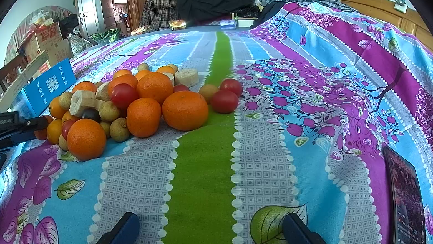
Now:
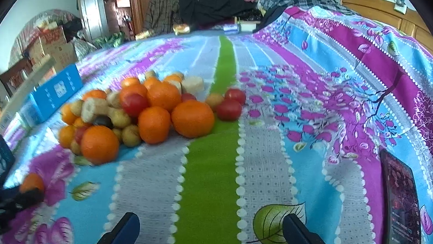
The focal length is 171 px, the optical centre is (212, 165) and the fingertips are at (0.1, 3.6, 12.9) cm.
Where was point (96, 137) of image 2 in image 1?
[82, 131]
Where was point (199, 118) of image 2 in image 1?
[192, 109]
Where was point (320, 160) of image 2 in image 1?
[323, 156]
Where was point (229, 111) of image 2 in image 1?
[225, 103]
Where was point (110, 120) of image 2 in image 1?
[98, 112]
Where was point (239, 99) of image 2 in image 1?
[235, 90]
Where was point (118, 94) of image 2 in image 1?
[107, 86]
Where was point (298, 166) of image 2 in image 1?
[300, 163]
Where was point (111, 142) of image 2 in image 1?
[97, 136]
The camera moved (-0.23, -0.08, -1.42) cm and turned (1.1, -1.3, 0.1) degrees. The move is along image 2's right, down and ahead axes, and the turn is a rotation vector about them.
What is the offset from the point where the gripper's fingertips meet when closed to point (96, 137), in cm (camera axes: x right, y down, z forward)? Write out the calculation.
Match in image 1: (82, 131)
Lens distortion: too large to triangulate
Estimated depth: about 14.1 cm
Right of the camera: about -11.6 cm
Down from the camera: about -2.8 cm
Offset = (right, down, depth) - fingertips = (-11.6, -2.8, 14.1) - (0.1, 3.6, 12.9) = (-11.7, -6.4, 1.2) cm
Between the fingers? no
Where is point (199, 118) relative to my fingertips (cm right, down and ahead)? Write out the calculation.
Match in image 1: (192, 109)
Lens distortion: small
Without the rotation = (192, 109) rotated by (-1.1, 1.3, -0.1) degrees = (196, 113)
Disparity in y = 113 - 118 = -5 px, too small to triangulate
Estimated depth: about 16.9 cm
Right of the camera: about -1.3 cm
Down from the camera: about -4.8 cm
Offset = (right, down, depth) - fingertips = (-1.3, -4.8, 16.9) - (0.1, 3.6, 12.9) = (-1.4, -8.4, 4.0) cm
Between the fingers? no
